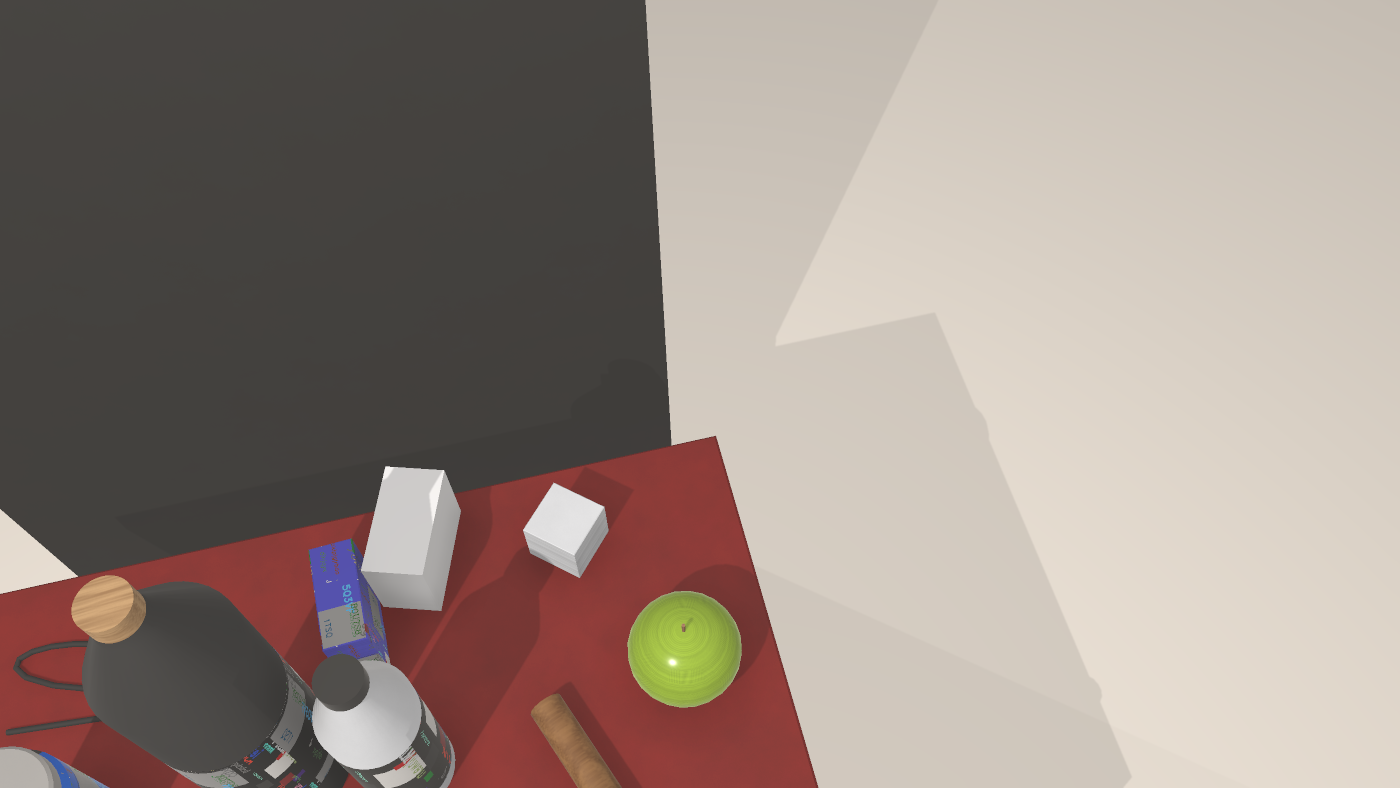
From the viewpoint of this photo, the spot at (81, 642) is 910mm away.
Seen from the camera, the bottle at (198, 687) lies at a depth of 644mm.
In camera coordinates, the box at (346, 604) has a depth of 850mm.
